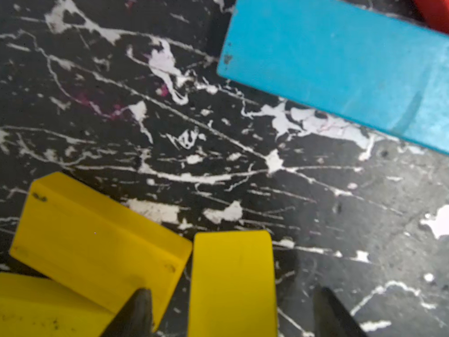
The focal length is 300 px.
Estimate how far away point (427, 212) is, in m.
0.101
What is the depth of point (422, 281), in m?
0.105
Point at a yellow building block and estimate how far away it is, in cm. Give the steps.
Position in the image: (233, 293)
Opposite edges: (190, 297), (275, 297)
Size in pixels = 275 − 190 = 85 px
Actual size ≈ 2.8 cm
Depth = focal length × actual size ÷ size in pixels = 300 × 2.8 ÷ 85 = 9.9 cm
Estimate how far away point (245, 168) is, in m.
0.106
